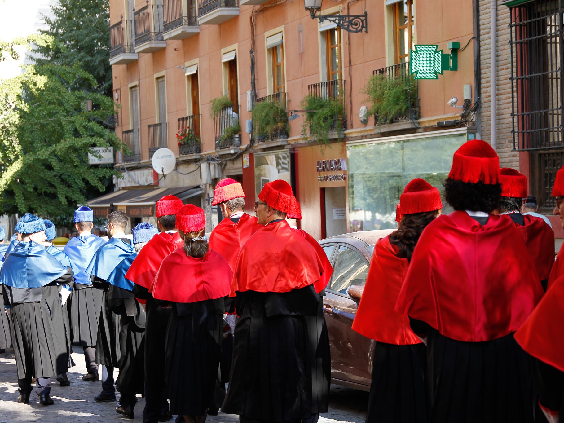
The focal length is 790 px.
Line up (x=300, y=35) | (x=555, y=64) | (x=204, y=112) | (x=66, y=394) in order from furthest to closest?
(x=204, y=112), (x=300, y=35), (x=555, y=64), (x=66, y=394)

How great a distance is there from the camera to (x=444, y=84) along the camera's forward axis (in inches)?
587

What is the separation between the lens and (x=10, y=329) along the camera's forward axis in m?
9.48

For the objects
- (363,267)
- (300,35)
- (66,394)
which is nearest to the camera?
(363,267)

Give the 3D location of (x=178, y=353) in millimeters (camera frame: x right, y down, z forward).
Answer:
(-796, 1097, 6145)

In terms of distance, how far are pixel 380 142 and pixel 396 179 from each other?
842mm

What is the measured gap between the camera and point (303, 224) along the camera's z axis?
20.2m

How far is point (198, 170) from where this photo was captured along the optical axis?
24641mm

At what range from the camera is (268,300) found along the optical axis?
5.52 meters

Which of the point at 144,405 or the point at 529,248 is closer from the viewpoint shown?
the point at 529,248

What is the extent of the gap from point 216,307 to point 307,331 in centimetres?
88

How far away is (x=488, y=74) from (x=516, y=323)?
10926 mm

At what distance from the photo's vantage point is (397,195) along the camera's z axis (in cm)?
1663

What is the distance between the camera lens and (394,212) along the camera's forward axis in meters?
16.7

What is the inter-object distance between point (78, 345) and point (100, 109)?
54.7ft

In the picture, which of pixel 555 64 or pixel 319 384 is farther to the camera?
pixel 555 64

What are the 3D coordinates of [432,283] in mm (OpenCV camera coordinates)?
(753, 359, 3976)

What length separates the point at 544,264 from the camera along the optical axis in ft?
17.4

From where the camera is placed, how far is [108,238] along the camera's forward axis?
8433mm

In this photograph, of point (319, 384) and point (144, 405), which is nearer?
point (319, 384)

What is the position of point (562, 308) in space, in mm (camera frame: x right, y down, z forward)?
(1044, 359, 2949)

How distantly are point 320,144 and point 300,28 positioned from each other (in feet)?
9.71

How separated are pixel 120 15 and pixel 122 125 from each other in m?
4.07
